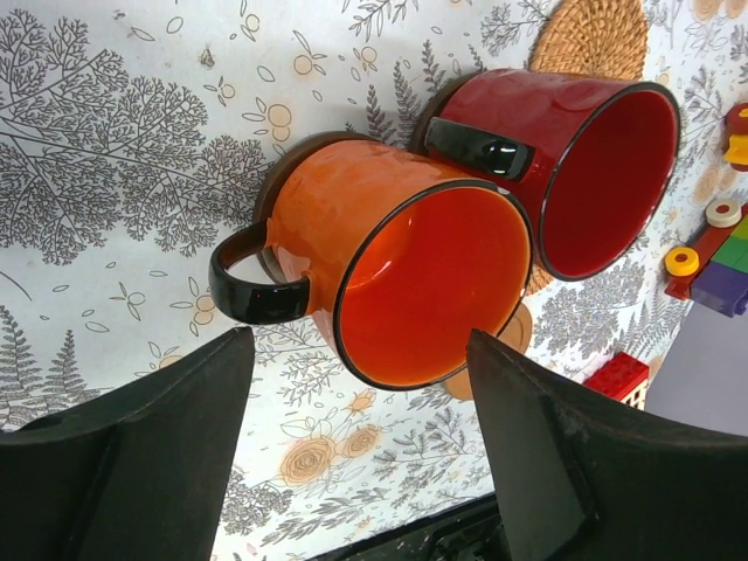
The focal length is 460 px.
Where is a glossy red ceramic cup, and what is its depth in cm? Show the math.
Position in the image: (614, 137)
Edges: (489, 71), (649, 218)
Span in the image = sqrt((649 - 489)^2 + (218 - 71)^2) = 217 px
Physical span ≈ 10.8 cm
Depth = focal length * physical span / span in the image = 460 * 10.8 / 217 = 22.9 cm
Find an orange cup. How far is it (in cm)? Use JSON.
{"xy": [403, 251], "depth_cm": 24.3}
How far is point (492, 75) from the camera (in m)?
0.227
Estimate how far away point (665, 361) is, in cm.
61.3
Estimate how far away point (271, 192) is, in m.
0.208
